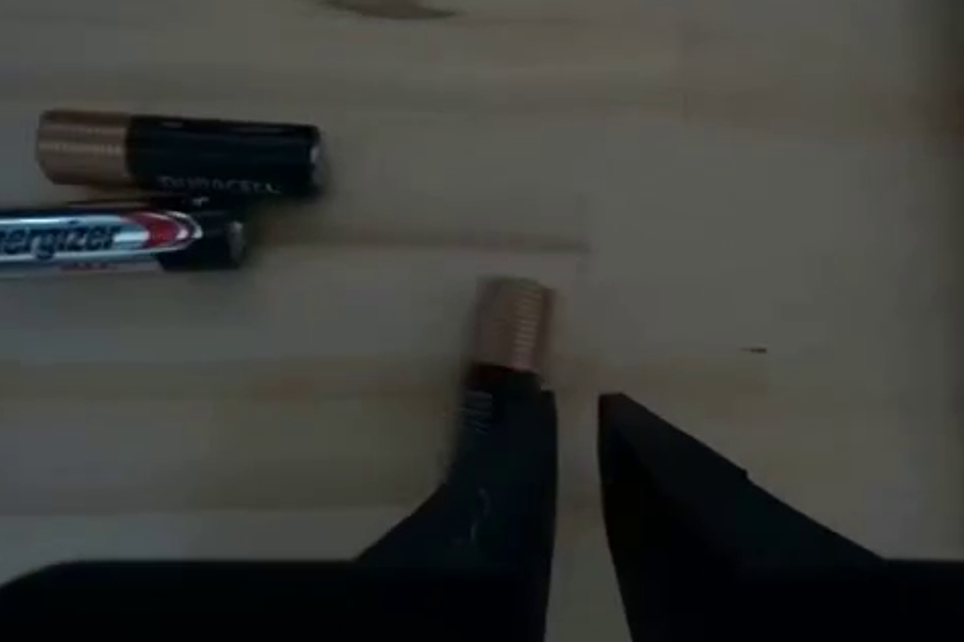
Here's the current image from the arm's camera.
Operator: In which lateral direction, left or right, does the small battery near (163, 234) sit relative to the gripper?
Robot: For the small battery near (163, 234), it's left.
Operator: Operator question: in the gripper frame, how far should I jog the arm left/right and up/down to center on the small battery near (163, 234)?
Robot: Move the gripper 73 mm to the left and 26 mm up.
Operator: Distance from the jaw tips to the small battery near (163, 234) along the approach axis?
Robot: Around 18 mm to go.
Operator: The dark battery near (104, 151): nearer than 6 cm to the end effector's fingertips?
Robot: No
